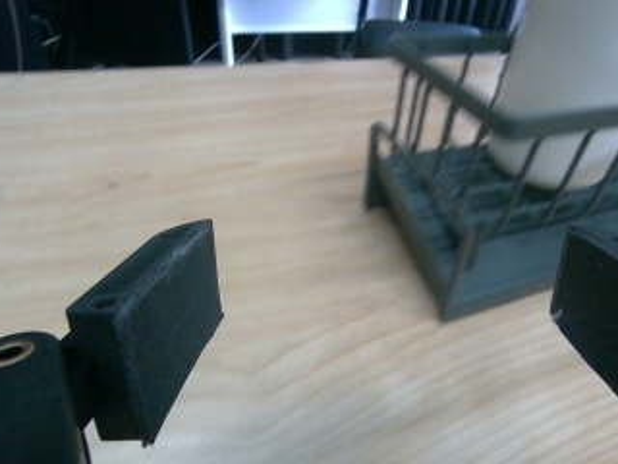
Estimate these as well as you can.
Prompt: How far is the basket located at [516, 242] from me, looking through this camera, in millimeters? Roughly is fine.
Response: Its depth is about 207 millimetres.

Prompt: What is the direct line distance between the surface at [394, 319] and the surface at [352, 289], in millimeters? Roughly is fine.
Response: Best guess: 27 millimetres.

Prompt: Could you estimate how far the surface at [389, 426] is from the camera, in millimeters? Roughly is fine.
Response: I'd say 159 millimetres.

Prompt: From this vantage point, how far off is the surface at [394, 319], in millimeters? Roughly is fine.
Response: That's 196 millimetres.

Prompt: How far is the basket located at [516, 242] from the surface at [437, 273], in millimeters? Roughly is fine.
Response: Close to 50 millimetres.

